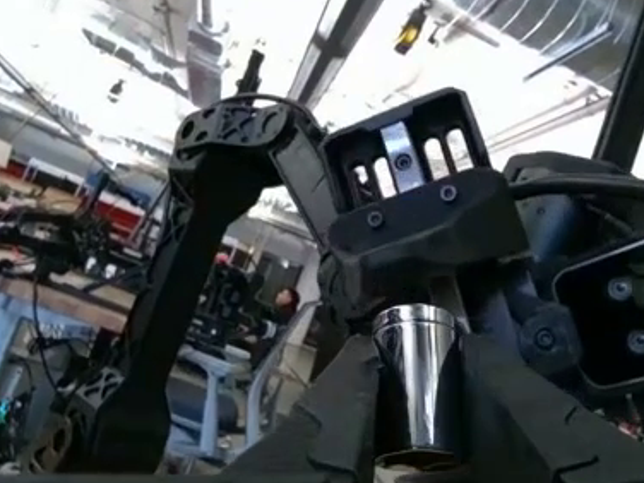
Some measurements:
> Estimate, in the real 3D scene, the distance from the spot at x=591, y=79 to the spot at x=19, y=381. In cm, please.
Close to 297.7 cm.
> Tell me how far into the scene the spot at x=19, y=381 sits, measured from the camera. In cm, please.
Roughly 206.4 cm.
> Which is the more faraway one, the spot at x=477, y=192 or the short shiny metal socket located at x=413, y=381?
That's the spot at x=477, y=192.
> please estimate depth for the spot at x=571, y=199
In cm, please.
About 23.8 cm.
> Figure out whether the spot at x=391, y=458 or the spot at x=249, y=334 is nearer the camera.
Looks like the spot at x=391, y=458.
> Work out how far the spot at x=509, y=281 is from the camera's viewpoint. In cm, please.
Estimated at 18.1 cm.
> The spot at x=591, y=79 closer than 100 cm to the lens?
No
> What's the straight distance from the short shiny metal socket located at x=413, y=381 over to the spot at x=571, y=199 (cm)?
About 18.1 cm, straight-line.
